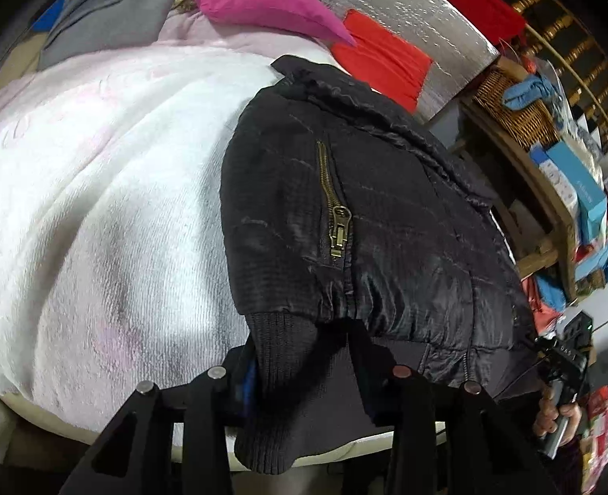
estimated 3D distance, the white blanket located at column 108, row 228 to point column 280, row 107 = 18.6cm.
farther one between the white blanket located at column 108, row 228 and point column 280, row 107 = Point column 280, row 107.
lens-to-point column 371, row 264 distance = 13.5cm.
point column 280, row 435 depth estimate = 8.5cm.
